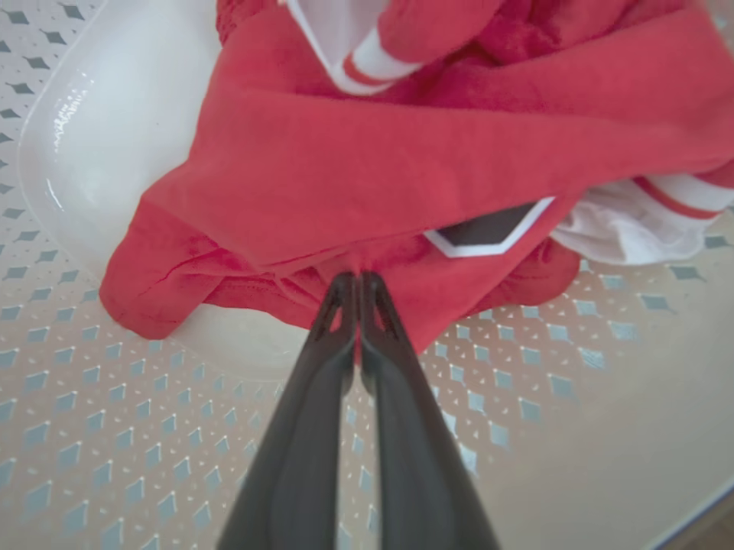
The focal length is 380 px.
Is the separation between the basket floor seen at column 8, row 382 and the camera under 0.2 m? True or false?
true
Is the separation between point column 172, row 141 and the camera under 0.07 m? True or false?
false
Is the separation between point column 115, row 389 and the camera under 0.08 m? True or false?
false
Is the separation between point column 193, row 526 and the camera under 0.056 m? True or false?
false
